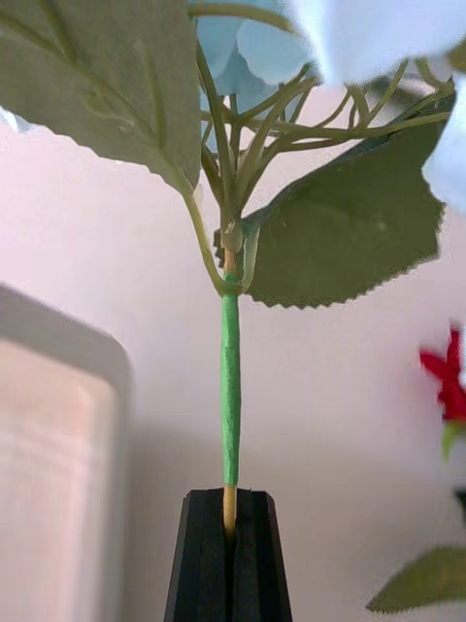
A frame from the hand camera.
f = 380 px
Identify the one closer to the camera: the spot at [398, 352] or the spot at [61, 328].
The spot at [61, 328].
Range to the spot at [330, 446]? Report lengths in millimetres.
206 millimetres.
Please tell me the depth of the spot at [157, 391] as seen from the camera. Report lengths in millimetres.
205 millimetres.
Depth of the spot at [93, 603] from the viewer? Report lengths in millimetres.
163 millimetres.
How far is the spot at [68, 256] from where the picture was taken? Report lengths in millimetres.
220 millimetres.
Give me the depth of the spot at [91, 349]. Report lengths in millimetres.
158 millimetres.
